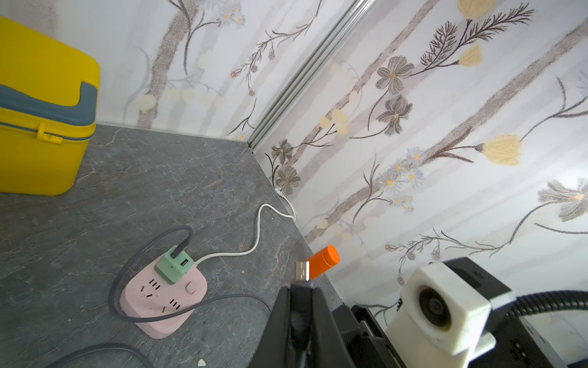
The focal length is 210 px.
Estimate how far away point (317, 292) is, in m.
0.088
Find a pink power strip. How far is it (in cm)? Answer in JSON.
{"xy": [149, 298], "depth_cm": 29.7}
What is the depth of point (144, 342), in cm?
28.9
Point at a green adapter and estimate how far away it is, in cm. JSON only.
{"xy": [172, 269], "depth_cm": 30.8}
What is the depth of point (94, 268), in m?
0.296
